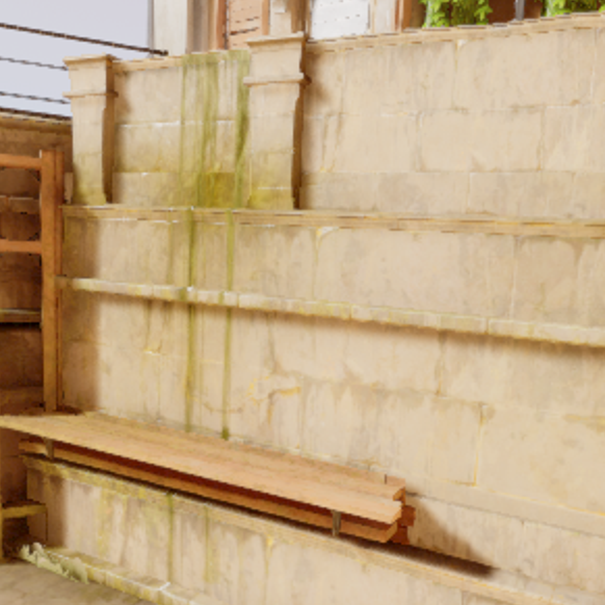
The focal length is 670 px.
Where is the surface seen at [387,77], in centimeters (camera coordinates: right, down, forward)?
(75, -191, 593)

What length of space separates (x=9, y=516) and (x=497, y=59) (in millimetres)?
7073

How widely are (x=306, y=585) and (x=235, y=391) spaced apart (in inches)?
79.3

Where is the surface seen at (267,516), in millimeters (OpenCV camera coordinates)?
(-335, 2108, 6349)

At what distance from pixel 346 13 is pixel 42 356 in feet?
24.4

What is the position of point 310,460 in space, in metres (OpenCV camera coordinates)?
(0.09, 1.52, 6.22)

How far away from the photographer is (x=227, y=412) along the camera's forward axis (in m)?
6.80

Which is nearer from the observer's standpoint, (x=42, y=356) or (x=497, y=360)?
(x=497, y=360)

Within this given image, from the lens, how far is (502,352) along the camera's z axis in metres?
5.40

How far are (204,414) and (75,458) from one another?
64.3 inches

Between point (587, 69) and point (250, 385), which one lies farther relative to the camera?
point (250, 385)

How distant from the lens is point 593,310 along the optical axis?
16.6 ft

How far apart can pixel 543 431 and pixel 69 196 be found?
5774mm

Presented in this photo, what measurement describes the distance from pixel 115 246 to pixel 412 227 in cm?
343

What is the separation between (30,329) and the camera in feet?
26.0

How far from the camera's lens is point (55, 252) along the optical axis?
7.72m

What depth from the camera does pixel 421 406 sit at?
18.9 ft

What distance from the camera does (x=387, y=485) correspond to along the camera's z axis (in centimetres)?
577

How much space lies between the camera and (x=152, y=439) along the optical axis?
22.5 ft

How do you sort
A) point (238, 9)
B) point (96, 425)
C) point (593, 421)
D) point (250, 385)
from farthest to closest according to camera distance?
1. point (238, 9)
2. point (96, 425)
3. point (250, 385)
4. point (593, 421)

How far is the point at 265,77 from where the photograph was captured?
20.9 feet

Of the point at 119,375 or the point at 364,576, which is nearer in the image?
the point at 364,576

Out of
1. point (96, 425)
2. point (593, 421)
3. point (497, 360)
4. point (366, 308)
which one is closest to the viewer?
point (593, 421)
